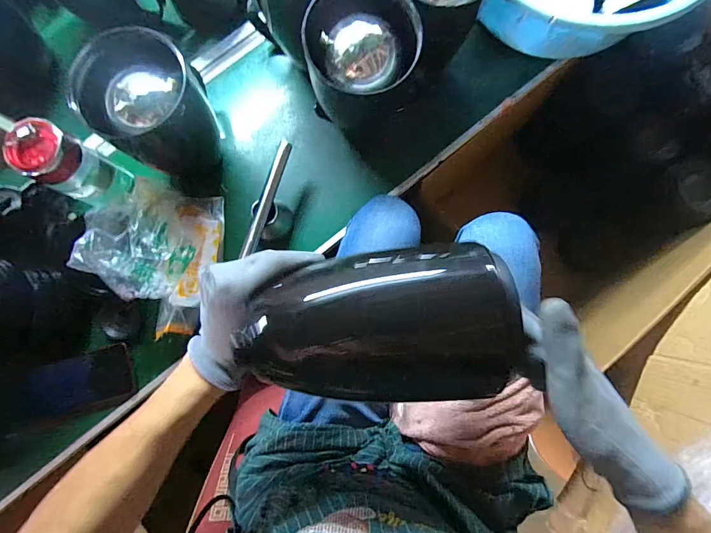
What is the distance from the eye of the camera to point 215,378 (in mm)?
324

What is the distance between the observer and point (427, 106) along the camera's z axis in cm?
59.6

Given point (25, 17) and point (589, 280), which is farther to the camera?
point (589, 280)

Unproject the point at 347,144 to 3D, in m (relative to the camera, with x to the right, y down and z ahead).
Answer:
(-0.012, -0.191, 0.595)

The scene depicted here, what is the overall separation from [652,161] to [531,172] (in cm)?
23.9

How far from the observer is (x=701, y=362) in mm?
545

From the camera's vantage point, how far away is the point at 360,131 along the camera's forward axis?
58.7 cm

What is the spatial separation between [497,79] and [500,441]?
547 mm

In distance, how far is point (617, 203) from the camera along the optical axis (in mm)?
835

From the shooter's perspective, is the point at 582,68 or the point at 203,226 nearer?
the point at 203,226

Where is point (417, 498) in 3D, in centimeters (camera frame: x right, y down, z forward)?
(6.8, 25.4, 41.6)

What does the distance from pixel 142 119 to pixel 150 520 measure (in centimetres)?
56.1

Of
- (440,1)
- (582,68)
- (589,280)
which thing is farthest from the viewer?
(589,280)

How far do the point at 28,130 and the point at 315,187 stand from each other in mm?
351

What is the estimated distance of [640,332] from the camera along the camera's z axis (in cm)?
60.5

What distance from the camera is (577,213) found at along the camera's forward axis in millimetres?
901

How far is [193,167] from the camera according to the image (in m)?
0.52

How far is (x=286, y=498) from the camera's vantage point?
0.42 metres

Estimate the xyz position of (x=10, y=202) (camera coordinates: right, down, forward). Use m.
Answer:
(-0.537, -0.099, 0.594)

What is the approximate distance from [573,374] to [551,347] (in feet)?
0.07

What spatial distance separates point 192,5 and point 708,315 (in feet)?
3.08

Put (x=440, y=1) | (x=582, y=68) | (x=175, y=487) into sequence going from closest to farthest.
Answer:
1. (x=440, y=1)
2. (x=175, y=487)
3. (x=582, y=68)

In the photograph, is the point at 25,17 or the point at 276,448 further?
the point at 25,17
